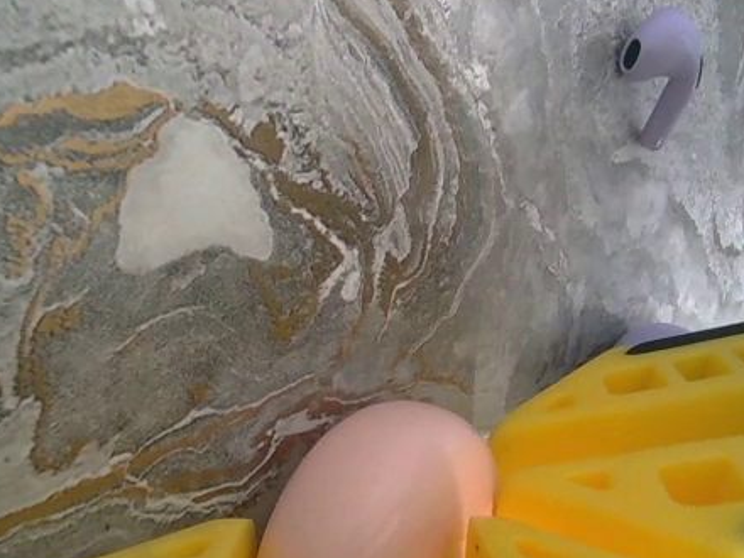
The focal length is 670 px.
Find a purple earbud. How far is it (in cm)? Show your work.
Location: (665, 48)
Opposite edges: (620, 52), (690, 94)
Size in pixels = sqrt((690 - 620)^2 + (94 - 52)^2) = 82 px
Actual size ≈ 1.8 cm
Distance = focal length * actual size / size in pixels = 670 * 1.8 / 82 = 14.7 cm
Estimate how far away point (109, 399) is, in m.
0.076
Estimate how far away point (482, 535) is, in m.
0.082
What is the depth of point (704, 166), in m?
0.195
